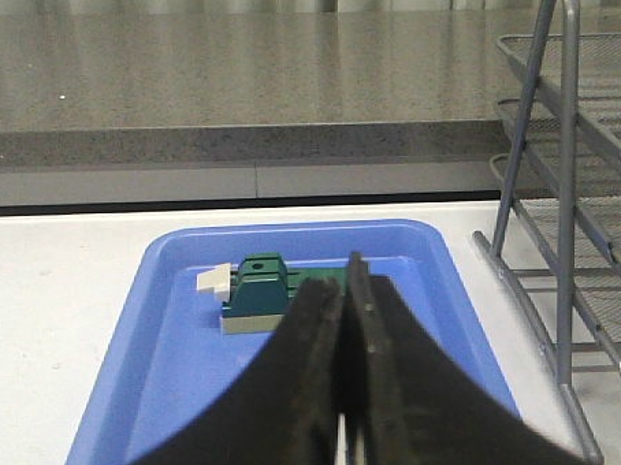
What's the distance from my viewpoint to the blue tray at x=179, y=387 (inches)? 19.1 in
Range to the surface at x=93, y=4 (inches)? 49.1 in
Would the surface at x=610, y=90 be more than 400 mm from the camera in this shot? yes
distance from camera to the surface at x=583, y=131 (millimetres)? 406 mm
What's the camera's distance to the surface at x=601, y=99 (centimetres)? 54.4 cm
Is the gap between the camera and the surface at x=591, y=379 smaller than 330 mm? no
